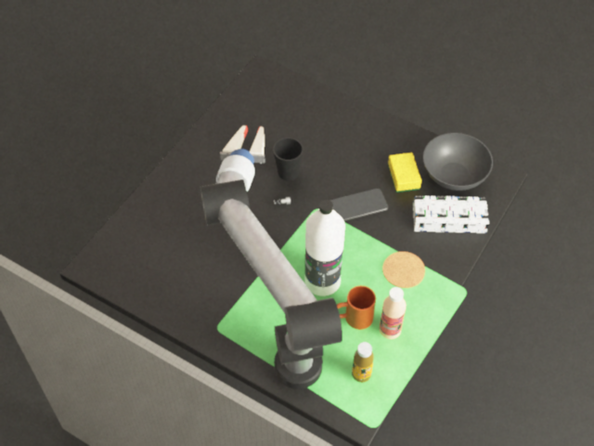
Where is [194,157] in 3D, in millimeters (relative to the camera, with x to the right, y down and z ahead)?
(-278, -177, 2453)

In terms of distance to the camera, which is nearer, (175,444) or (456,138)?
(175,444)

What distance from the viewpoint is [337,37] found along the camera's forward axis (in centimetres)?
362.4

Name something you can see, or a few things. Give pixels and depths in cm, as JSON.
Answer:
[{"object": "phone", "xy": [360, 204], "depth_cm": 235.2}]

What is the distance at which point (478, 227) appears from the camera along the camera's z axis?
2292 mm

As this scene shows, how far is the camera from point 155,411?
79.17 inches

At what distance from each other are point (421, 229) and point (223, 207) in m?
0.643

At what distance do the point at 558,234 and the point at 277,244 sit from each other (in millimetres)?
1221

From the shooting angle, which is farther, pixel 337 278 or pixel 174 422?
pixel 337 278

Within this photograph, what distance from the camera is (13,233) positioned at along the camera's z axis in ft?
10.060

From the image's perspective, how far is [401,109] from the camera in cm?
340.2

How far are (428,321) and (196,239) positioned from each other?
0.616 metres

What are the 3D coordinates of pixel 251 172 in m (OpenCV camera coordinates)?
(-0.099, -0.111, 1.984)

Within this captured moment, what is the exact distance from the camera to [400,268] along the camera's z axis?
7.363ft

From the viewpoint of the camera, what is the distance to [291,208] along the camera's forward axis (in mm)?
2355

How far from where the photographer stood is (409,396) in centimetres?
272.7

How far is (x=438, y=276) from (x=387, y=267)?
0.418 feet

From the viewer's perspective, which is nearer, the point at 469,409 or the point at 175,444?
the point at 175,444
